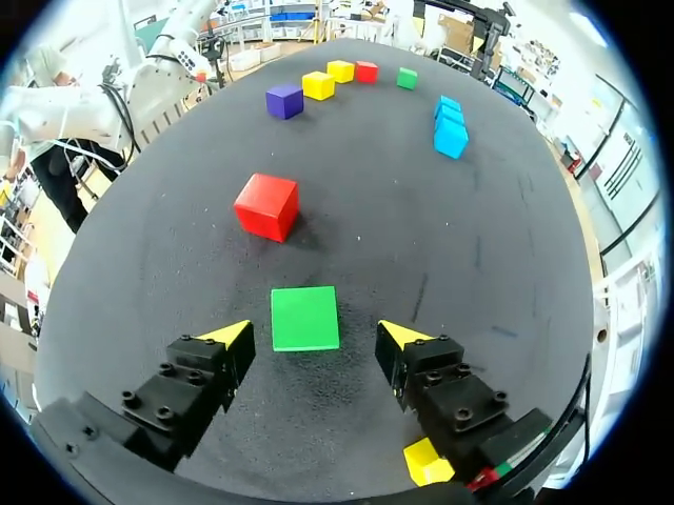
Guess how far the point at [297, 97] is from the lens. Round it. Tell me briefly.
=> Looks like 20 cm.
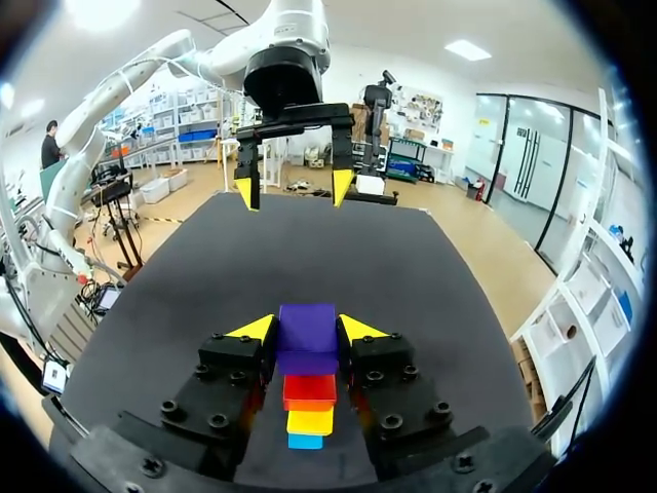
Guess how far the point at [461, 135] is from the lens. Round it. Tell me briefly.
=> Looks like 354 cm.
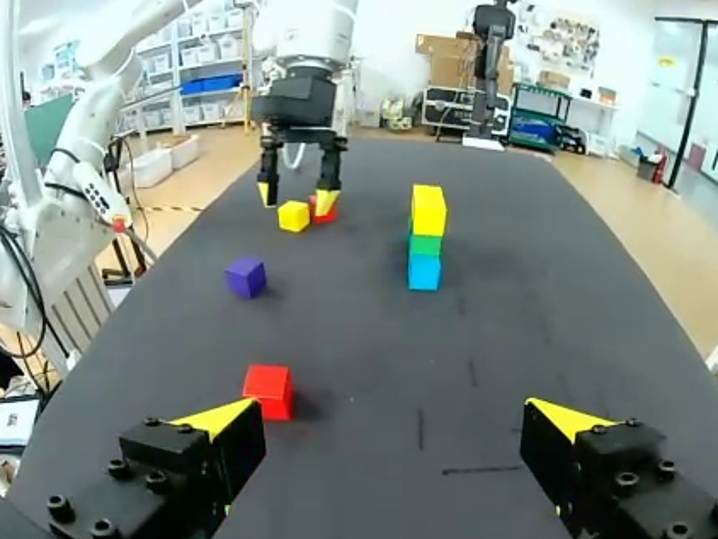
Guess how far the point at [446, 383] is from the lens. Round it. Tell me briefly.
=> Looks like 28 cm.
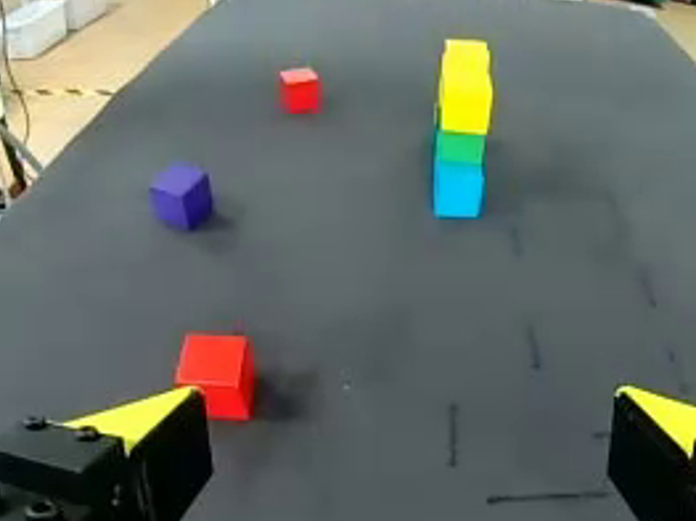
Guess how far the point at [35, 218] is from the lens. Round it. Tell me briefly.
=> Looks like 38 cm.
